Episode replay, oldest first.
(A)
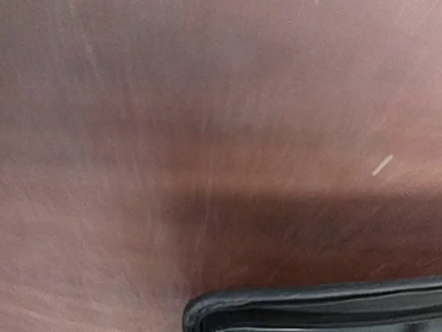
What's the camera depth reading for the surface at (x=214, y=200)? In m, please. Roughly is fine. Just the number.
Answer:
0.21
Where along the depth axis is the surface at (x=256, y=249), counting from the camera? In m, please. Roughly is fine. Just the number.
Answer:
0.21
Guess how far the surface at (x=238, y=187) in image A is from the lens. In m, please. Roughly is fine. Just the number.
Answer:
0.21
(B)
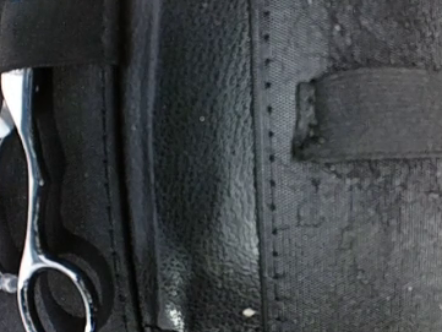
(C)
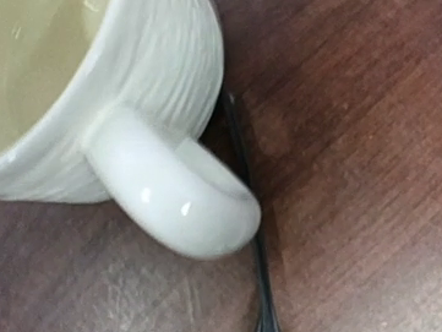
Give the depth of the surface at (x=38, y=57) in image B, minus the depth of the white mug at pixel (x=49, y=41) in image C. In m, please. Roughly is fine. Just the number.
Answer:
-0.07
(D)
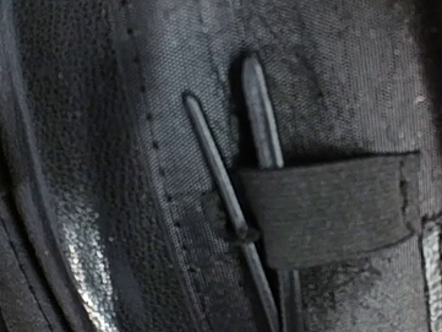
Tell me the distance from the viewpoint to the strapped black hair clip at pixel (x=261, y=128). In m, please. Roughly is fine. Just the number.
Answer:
0.07
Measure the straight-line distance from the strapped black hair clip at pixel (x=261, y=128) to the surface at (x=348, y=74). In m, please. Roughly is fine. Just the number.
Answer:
0.02
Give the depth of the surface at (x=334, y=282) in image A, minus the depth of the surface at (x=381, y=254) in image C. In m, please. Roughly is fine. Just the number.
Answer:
0.06
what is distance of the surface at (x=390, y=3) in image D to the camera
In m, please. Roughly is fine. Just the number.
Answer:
0.06
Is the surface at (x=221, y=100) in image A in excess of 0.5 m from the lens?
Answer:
No
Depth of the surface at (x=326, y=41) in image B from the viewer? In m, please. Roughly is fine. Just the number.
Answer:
0.08
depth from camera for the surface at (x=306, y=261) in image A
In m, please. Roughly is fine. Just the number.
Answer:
0.21
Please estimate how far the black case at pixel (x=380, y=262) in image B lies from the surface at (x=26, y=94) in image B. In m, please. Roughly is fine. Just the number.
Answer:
0.09
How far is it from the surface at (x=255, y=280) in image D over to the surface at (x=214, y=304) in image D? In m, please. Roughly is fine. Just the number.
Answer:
0.01
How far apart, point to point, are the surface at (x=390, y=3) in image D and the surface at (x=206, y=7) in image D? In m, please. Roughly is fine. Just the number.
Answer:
0.03
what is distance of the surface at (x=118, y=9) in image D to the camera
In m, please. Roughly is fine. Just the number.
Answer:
0.07
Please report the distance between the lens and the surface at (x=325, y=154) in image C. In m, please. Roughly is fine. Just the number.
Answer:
0.15
